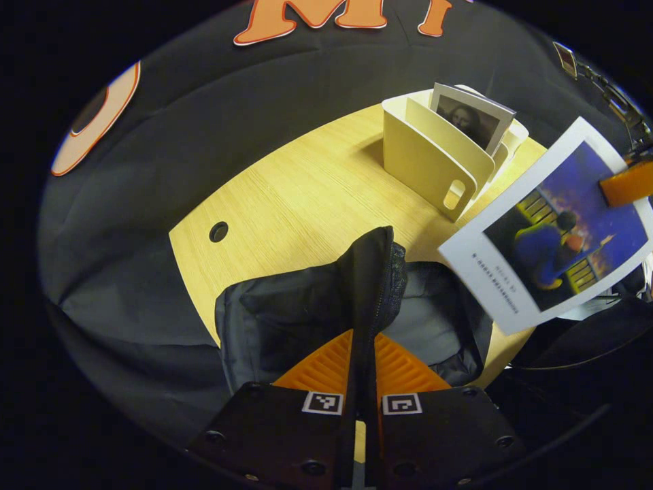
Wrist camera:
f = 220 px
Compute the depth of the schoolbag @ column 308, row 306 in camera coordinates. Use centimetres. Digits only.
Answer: 31.5
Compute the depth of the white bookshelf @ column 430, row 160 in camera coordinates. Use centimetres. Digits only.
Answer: 31.0
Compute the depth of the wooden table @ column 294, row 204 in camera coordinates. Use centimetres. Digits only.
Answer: 46.3
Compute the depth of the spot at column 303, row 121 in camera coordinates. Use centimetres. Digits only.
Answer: 50.3
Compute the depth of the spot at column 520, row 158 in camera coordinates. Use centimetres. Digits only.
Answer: 42.1
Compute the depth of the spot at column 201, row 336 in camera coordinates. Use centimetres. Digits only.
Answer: 66.0
